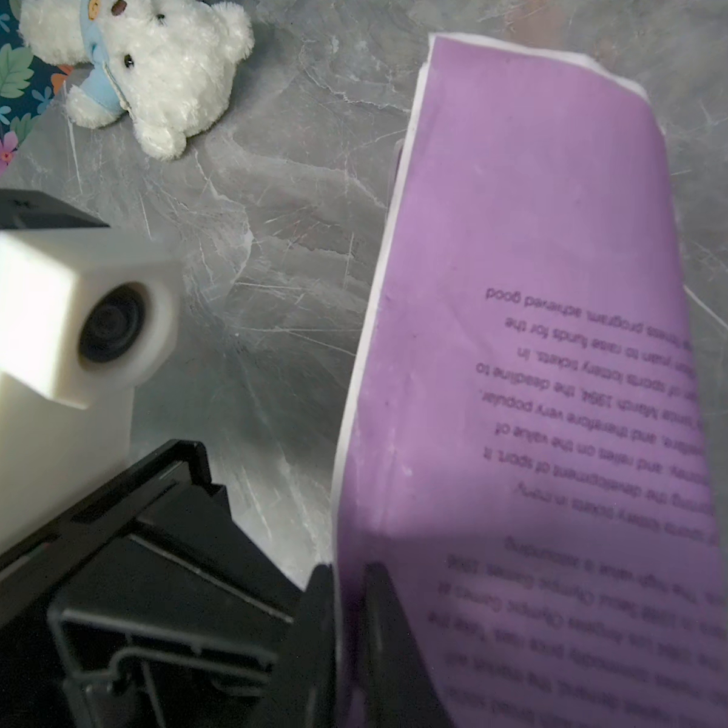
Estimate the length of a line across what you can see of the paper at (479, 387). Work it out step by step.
Real span ≈ 9.0 cm
Edges: (349, 396), (694, 374)
Apparent span = √((694 - 349)² + (396 - 374)²) = 346 px
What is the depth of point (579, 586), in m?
0.088
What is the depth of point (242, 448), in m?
0.311
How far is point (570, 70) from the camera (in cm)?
13.8
